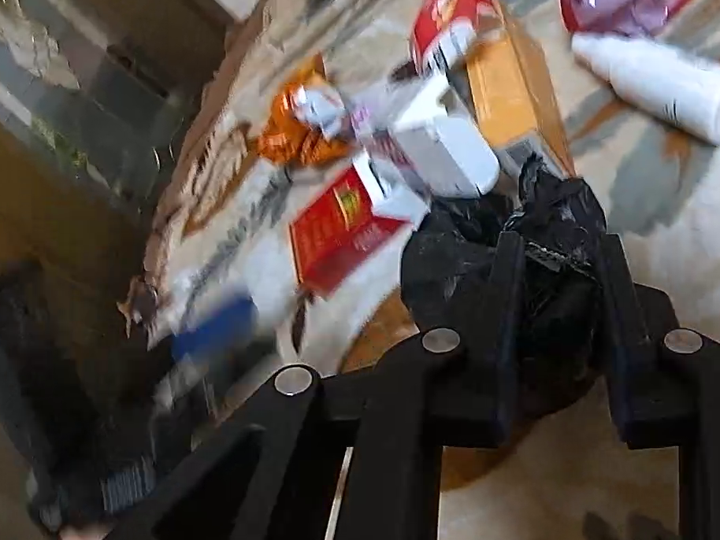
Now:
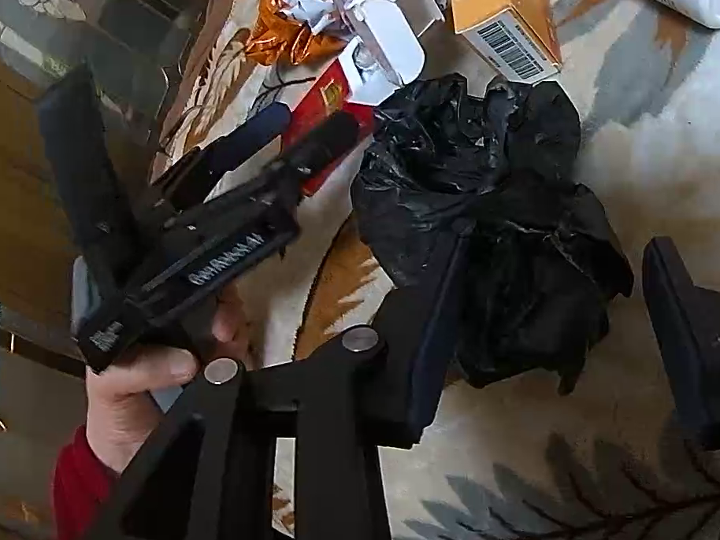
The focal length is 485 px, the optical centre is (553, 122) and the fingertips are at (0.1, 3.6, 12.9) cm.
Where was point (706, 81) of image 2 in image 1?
[712, 192]
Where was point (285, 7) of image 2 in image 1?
[298, 111]
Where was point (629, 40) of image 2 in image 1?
[639, 155]
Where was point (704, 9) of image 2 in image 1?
[710, 128]
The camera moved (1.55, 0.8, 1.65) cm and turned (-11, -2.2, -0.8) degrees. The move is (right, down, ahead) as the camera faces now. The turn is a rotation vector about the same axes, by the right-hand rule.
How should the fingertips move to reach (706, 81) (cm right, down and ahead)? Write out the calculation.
In image 1: (712, 192)
Lens distortion: too large to triangulate
Depth by eye ≈ 16.2 cm
Right of the camera ≈ 5.3 cm
Down from the camera ≈ -1.4 cm
From the fingertips = (right, down, depth) − fingertips = (5.3, -1.4, 16.2) − (0.1, 3.6, 12.9) = (5.2, -5.0, 3.3) cm
Between the fingers? no
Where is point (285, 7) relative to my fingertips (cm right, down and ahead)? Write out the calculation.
In image 1: (298, 111)
Lens distortion: too large to triangulate
Depth by eye ≈ 27.1 cm
Right of the camera ≈ -17.2 cm
Down from the camera ≈ -7.4 cm
From the fingertips = (right, down, depth) − fingertips = (-17.2, -7.4, 27.1) − (0.1, 3.6, 12.9) = (-17.3, -11.0, 14.2) cm
Between the fingers? no
